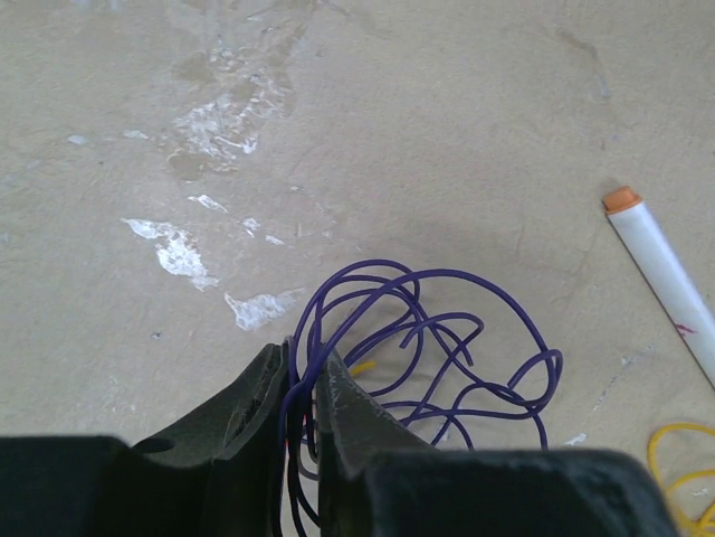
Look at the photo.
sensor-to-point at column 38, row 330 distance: 0.178 m
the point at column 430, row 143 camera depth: 0.190 m
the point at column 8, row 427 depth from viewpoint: 0.178 m
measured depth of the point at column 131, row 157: 0.180 m
